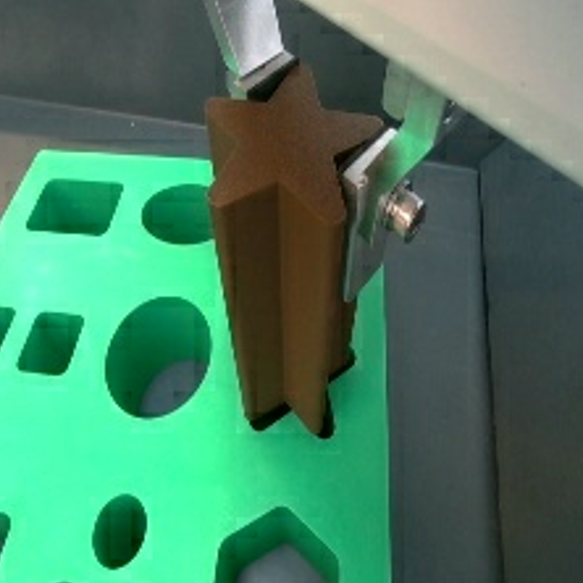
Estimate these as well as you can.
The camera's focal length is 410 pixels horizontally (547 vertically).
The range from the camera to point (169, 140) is three hundred fifty-eight millimetres.
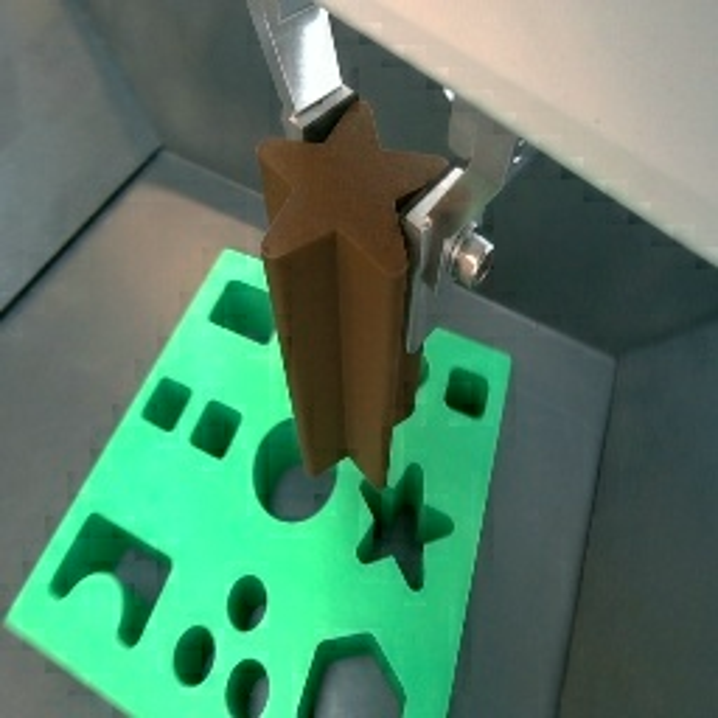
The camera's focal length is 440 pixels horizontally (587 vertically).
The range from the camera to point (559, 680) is two hundred fifty-seven millimetres.
